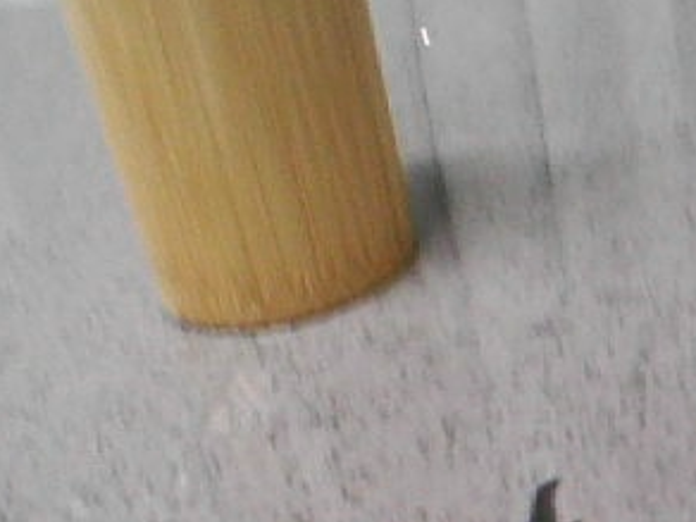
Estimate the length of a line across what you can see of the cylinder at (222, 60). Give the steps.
Physical size ≈ 7.5 cm
Edges: (94, 89), (371, 28)
Apparent size = √((371 - 94)² + (89 - 28)²) = 284 px
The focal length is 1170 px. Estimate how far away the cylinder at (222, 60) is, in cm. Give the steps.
Distance = focal length · physical size / apparent size = 1170 · 7.5 / 284 = 30.9 cm
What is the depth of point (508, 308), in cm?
32.2
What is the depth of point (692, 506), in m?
0.237
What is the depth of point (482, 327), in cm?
31.4
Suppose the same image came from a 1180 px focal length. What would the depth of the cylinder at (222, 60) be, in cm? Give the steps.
Distance = focal length · physical size / apparent size = 1180 · 7.5 / 284 = 31.2 cm
